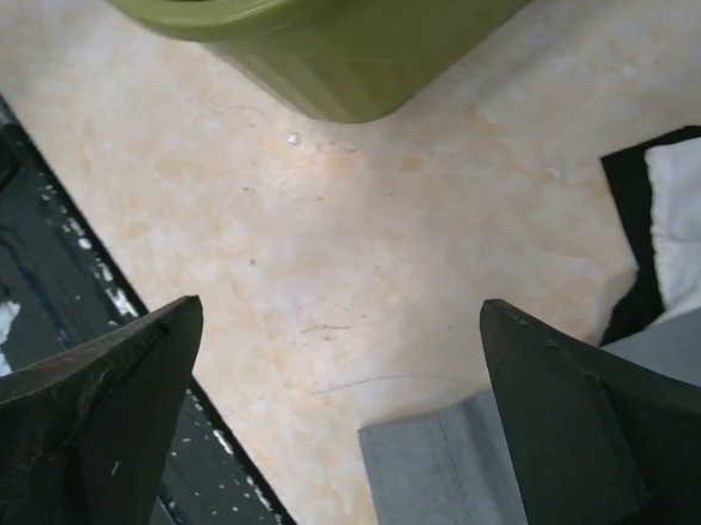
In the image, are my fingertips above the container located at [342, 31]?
no
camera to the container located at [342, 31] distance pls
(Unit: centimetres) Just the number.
18.2
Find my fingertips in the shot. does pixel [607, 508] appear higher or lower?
lower
